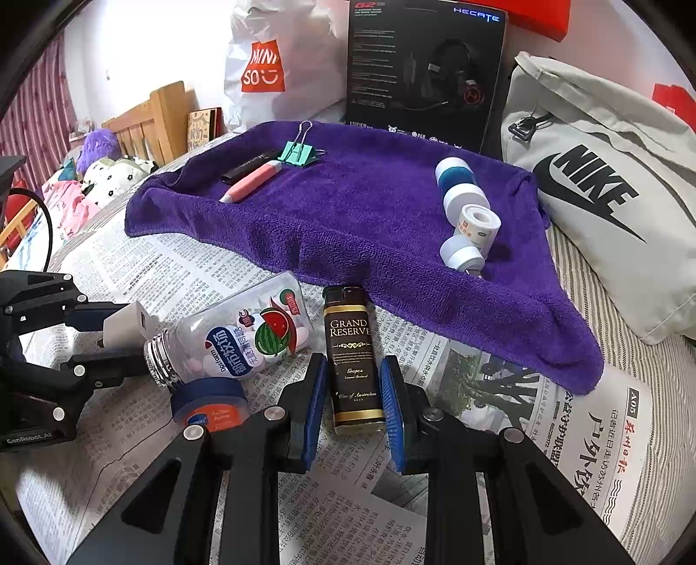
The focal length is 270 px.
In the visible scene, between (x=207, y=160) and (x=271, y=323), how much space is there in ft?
0.766

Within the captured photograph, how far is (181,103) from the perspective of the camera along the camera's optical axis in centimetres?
54.6

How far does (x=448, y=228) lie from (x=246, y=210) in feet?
0.481

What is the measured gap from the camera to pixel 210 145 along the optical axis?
35.6 cm

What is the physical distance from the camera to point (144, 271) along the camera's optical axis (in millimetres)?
165

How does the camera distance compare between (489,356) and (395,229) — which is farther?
(395,229)

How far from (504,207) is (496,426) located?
19.8cm

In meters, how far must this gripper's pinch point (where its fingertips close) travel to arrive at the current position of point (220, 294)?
0.096

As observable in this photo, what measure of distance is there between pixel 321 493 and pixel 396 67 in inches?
16.67

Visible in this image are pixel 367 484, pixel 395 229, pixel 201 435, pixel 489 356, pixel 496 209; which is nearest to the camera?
pixel 201 435

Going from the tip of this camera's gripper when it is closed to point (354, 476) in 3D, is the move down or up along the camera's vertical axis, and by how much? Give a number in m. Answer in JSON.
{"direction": "down", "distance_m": 0.039}

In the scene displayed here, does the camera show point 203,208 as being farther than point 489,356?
Yes

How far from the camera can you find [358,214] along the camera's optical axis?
20.1 cm

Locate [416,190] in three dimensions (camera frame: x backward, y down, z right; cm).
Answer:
(-23.2, -9.9, 5.9)

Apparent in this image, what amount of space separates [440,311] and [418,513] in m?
0.096

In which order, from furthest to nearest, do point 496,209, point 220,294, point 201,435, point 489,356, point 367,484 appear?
point 496,209 > point 220,294 > point 489,356 > point 367,484 > point 201,435

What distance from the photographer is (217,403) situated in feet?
0.303

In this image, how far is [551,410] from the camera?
10.5cm

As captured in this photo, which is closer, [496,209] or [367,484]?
[367,484]

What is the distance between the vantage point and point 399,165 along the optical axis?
10.43 inches

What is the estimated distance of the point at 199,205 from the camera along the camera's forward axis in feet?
0.520

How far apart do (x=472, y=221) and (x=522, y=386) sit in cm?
10.3

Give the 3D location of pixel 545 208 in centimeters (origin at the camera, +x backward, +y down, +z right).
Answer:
(-22.2, -9.4, 20.6)

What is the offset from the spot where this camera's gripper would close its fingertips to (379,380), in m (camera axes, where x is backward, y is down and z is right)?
(0.014, 0.001, 0.010)

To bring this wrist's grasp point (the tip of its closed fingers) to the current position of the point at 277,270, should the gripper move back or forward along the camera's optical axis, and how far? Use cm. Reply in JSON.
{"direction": "forward", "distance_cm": 3.2}

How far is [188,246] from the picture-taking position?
0.183 metres

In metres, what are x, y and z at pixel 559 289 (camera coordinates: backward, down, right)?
(-0.113, -0.003, 0.111)
